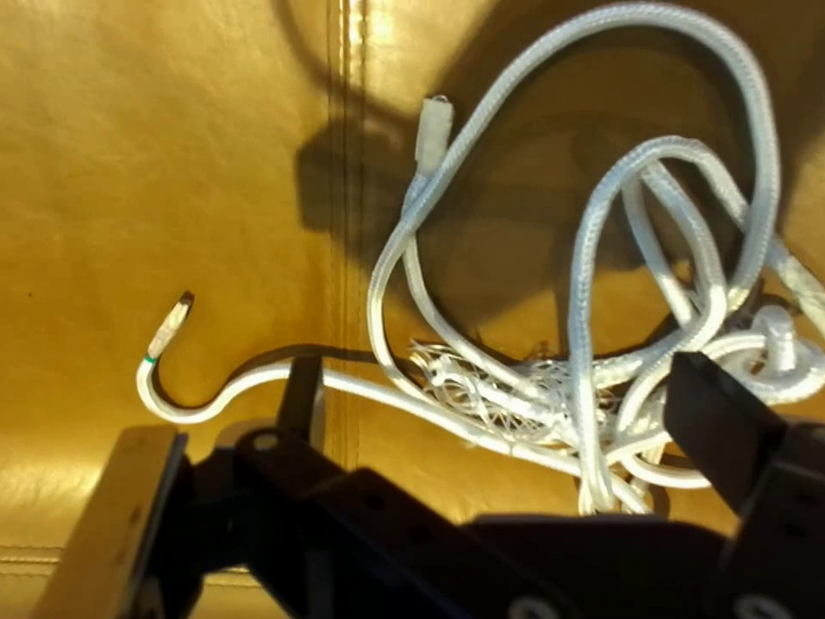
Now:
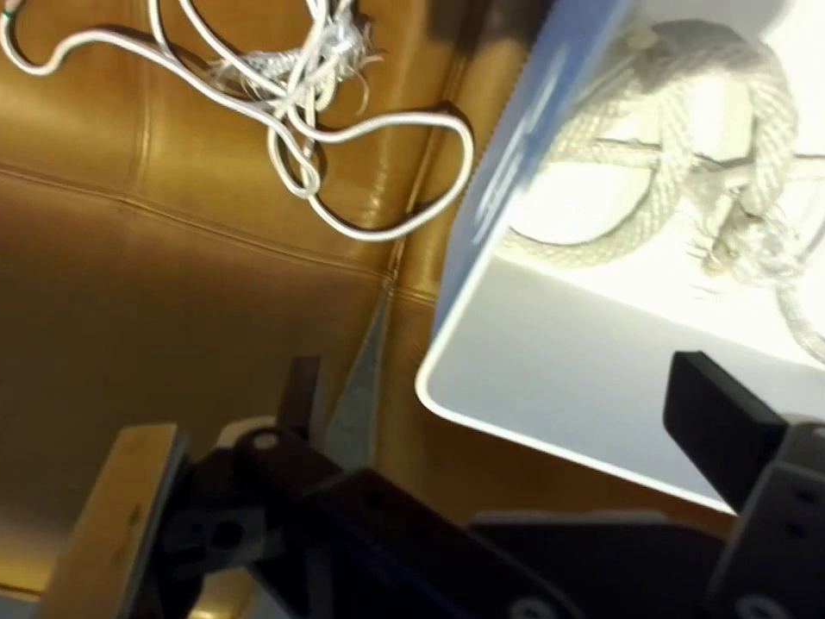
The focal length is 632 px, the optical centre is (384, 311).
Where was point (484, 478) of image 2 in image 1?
out of view
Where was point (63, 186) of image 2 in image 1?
[232, 568]
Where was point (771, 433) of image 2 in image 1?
on the gripper
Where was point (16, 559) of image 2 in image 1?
out of view
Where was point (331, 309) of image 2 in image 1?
out of view
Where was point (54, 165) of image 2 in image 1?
hidden
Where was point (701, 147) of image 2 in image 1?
out of view
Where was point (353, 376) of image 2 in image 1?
out of view
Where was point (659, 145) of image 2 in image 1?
out of view
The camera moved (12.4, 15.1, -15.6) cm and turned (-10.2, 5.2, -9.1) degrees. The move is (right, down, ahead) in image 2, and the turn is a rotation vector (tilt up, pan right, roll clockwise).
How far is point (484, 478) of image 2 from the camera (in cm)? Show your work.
Match in image 1: out of view, so can't triangulate
Estimated depth: about 43.8 cm
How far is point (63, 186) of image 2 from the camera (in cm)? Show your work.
Match in image 1: (232, 568)
Lens distortion: small
Corrected for the turn = (232, 568) rotated by (10.2, -5.2, 9.1) degrees = (150, 420)
Shift in y = 420 - 186 = 234 px
Pixels from centre = 420 - 311 = 109 px
Depth = (focal length * move down - pixels from centre * move ahead) / shift = (632 * 15.1 - 109 * (-15.6)) / 234 = (9543.2 - (-1700.4)) / 234 = 11243.6 / 234 = 48.0 cm
